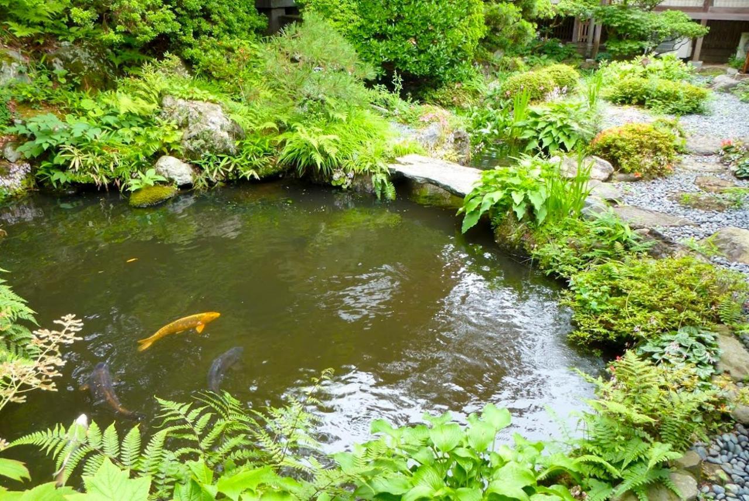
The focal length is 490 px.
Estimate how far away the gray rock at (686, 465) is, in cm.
295.1
